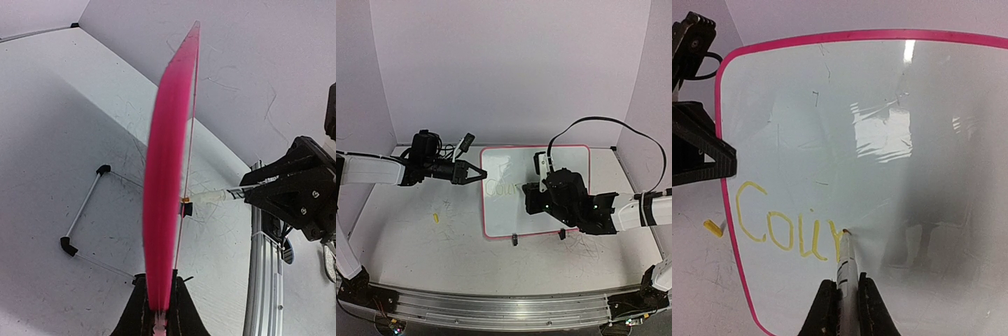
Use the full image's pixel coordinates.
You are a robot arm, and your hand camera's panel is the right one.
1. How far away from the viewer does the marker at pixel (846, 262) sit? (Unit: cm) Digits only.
10.7
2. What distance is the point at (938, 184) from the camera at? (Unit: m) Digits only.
0.119
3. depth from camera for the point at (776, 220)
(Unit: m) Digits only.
0.163
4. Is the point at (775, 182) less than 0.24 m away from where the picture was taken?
Yes.
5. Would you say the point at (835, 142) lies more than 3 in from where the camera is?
Yes.
